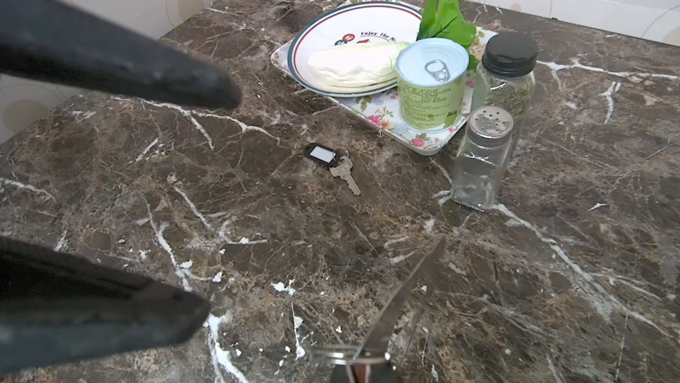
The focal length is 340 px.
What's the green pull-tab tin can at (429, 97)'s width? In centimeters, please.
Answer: 6.9
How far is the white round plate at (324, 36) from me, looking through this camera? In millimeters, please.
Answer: 498
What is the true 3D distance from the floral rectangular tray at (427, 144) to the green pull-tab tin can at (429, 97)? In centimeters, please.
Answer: 5.1
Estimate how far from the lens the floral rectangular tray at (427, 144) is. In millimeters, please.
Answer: 370
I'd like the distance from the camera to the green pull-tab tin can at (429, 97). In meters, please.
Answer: 0.341
